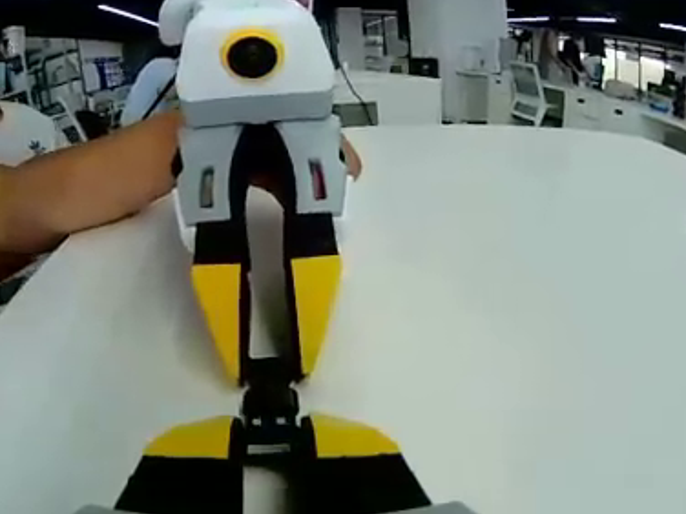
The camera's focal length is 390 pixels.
(1) Which sits in front relative to the camera, the spot at (x=163, y=387) or the spot at (x=62, y=190)?
[A] the spot at (x=163, y=387)
[B] the spot at (x=62, y=190)
Solution: [A] the spot at (x=163, y=387)
(2) how about the spot at (x=192, y=175), is it farther than 4 inches from the camera
[A] Yes
[B] No
Solution: [A] Yes
(3) How far away from the viewer does the spot at (x=8, y=215) sit?
[A] 9.7 inches
[B] 4.5 inches
Solution: [A] 9.7 inches
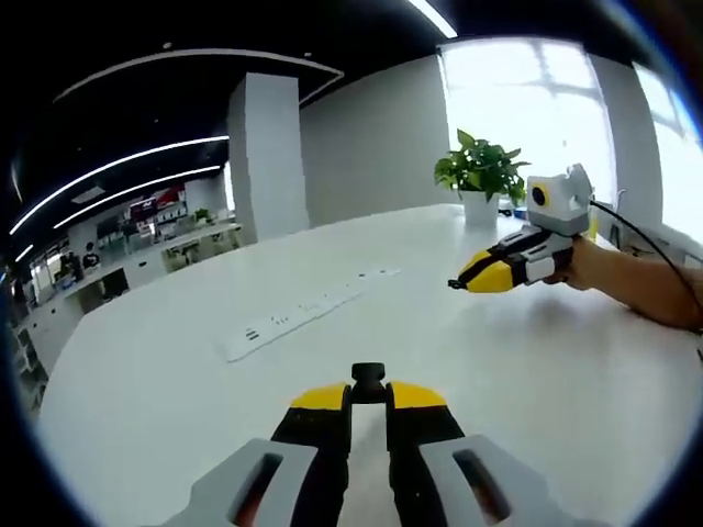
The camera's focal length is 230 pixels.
(4) Which sits in front relative to the camera, the spot at (x=278, y=91) or the spot at (x=459, y=385)?
[A] the spot at (x=459, y=385)
[B] the spot at (x=278, y=91)
Solution: [A] the spot at (x=459, y=385)
(5) how about the spot at (x=535, y=268), is it farther than 14 inches from the camera
[A] Yes
[B] No
Solution: [B] No
(6) How far away from the viewer does the spot at (x=420, y=118) sit?
[A] 47.5 inches
[B] 27.5 inches
[C] 81.9 inches
[D] 16.0 inches
Solution: [C] 81.9 inches
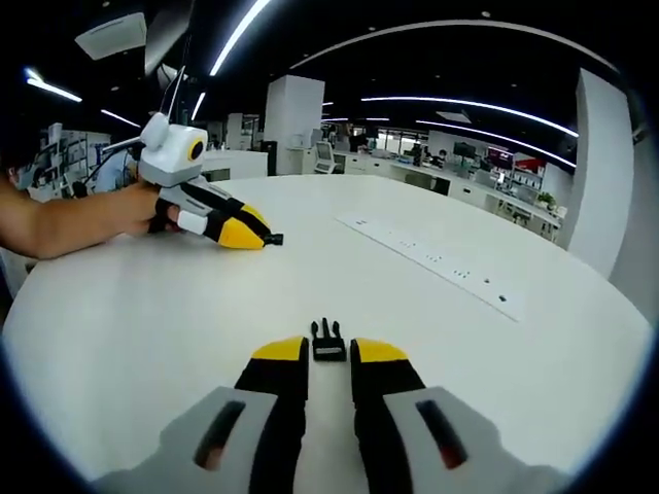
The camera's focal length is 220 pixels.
(7) Which sits in front relative to the camera, the spot at (x=471, y=114) or the spot at (x=179, y=261)?
[A] the spot at (x=471, y=114)
[B] the spot at (x=179, y=261)
Solution: [B] the spot at (x=179, y=261)
(8) how about the spot at (x=226, y=344), is it farther than 2 inches from the camera
[A] No
[B] Yes
Solution: [B] Yes
(9) How far away from the viewer does the spot at (x=255, y=276) sit?
[A] 2.6 inches
[B] 4.5 inches
[C] 12.9 inches
[D] 7.6 inches
Solution: [D] 7.6 inches
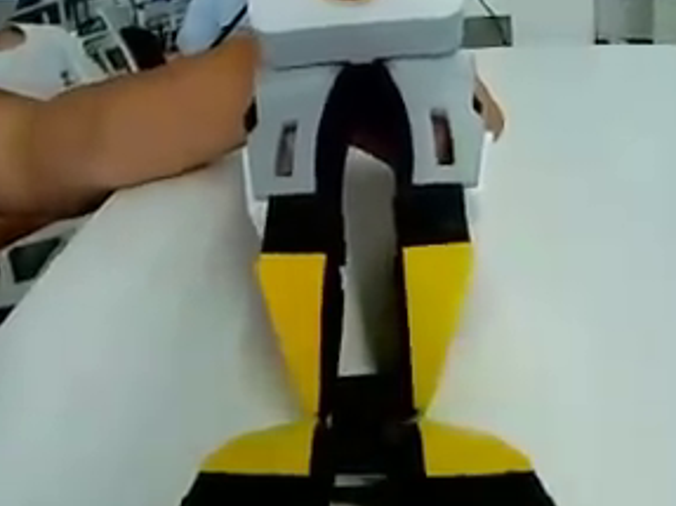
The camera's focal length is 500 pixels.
(10) Which sits in front relative to the camera, the spot at (x=592, y=410) or the spot at (x=34, y=358)?
[A] the spot at (x=34, y=358)
[B] the spot at (x=592, y=410)
Solution: [B] the spot at (x=592, y=410)
(11) how about the spot at (x=632, y=10), is it farther than 100 inches from the camera
[A] Yes
[B] No
Solution: [A] Yes
(12) How far away from the viewer does the spot at (x=552, y=194) sit?
[A] 9.8 inches
[B] 20.2 inches
Solution: [A] 9.8 inches
